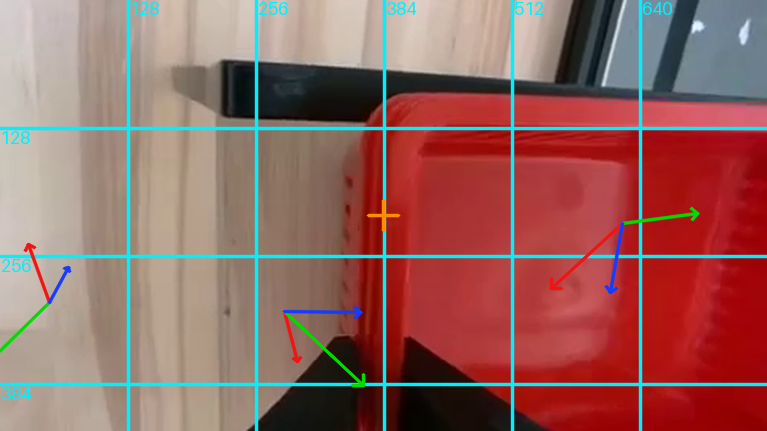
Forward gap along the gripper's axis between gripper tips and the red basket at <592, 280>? 3.2 inches ahead.
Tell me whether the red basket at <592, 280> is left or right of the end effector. Right, judging by the image.
